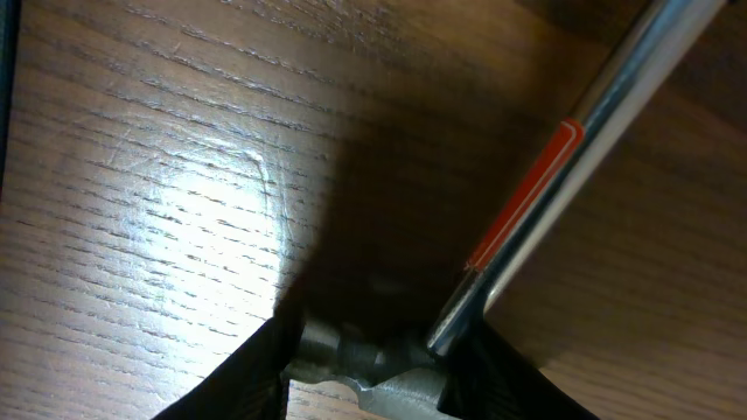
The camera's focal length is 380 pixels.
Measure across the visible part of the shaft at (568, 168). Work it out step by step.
Real size ≈ 1.0 cm
Edges: (544, 149), (585, 181)
Size in pixels = √((585 - 544)² + (181 - 149)²) = 52 px
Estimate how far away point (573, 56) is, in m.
0.076
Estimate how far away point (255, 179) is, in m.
0.084
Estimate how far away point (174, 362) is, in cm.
10.1
